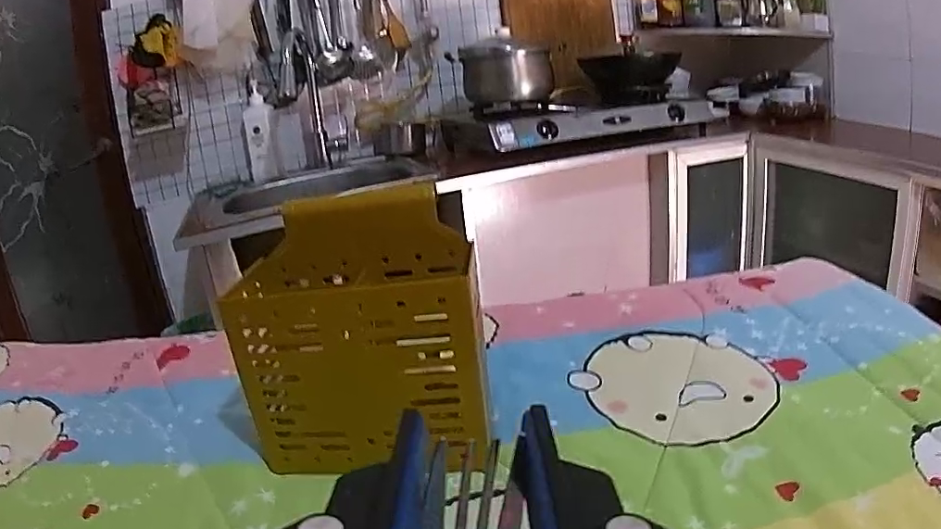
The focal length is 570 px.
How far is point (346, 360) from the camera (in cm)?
32.6
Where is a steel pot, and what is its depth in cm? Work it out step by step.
Location: (507, 69)
Opposite edges: (463, 69), (550, 61)
Size in the image = √((550 - 463)² + (69 - 61)²) = 87 px
Real size ≈ 22.7 cm
Distance = focal length × real size / size in the image = 570 × 22.7 / 87 = 148.7 cm
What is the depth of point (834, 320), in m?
0.42
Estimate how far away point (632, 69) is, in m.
1.49
